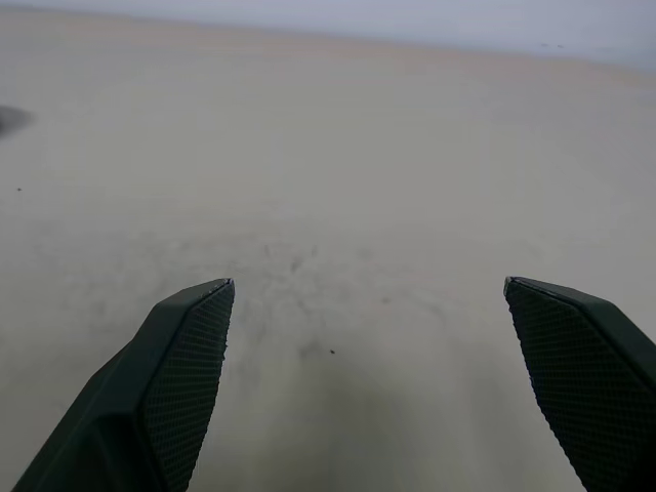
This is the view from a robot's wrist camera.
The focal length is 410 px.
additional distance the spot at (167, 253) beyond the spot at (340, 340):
2.9 centimeters
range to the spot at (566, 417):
7.8 centimeters
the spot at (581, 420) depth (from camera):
7.4 centimeters
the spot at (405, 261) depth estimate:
17.6 centimeters
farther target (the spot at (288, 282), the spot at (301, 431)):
The spot at (288, 282)
